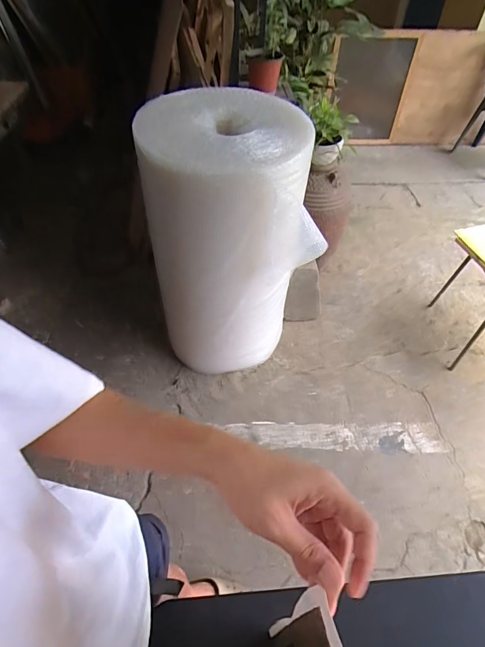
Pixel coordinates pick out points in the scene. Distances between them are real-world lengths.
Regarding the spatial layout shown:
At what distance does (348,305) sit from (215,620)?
165.6 cm

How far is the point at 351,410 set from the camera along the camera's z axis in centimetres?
160.9

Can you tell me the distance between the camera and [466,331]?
6.355ft

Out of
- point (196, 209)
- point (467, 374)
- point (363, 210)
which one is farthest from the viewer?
point (363, 210)

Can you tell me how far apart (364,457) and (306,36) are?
89.35 inches

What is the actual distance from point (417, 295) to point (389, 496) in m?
1.096

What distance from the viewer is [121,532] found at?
0.497m

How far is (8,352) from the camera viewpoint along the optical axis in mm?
297

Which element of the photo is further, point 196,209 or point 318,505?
point 196,209

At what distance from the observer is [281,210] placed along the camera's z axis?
3.530 feet

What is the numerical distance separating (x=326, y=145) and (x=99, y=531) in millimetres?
1655

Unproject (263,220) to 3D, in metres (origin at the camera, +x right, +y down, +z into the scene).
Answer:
(0.059, -0.293, 1.111)

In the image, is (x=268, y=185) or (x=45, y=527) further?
(x=268, y=185)

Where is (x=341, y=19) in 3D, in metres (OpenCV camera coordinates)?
(0.547, -1.689, 2.175)

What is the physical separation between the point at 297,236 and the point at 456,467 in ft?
3.512

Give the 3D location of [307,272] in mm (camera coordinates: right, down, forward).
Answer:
(286, -223, 1710)

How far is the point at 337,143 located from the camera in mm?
1656

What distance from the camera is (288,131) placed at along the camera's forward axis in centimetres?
119.5

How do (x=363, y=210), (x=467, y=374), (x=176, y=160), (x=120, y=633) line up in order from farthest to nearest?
(x=363, y=210)
(x=467, y=374)
(x=176, y=160)
(x=120, y=633)

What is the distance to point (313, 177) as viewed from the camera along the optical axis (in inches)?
69.06

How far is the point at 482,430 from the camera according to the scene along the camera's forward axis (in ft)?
5.157

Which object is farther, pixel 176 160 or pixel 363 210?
pixel 363 210

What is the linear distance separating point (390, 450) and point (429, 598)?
93.6cm
